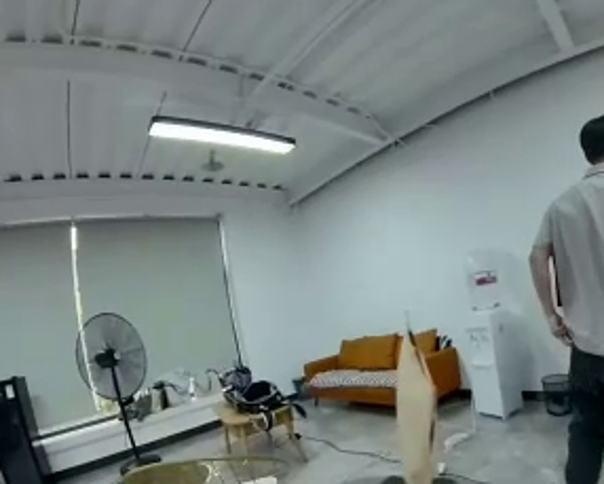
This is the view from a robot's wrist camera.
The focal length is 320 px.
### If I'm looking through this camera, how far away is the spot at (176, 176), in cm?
Roughly 407.0 centimeters.

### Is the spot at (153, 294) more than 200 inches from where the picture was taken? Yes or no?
no

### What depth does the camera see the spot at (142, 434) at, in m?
I'd say 3.091 meters.

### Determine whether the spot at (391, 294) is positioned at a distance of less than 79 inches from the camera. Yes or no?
no

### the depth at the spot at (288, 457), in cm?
It's 223.8 centimeters away.

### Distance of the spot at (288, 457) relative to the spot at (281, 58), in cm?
Around 292.4 centimeters.

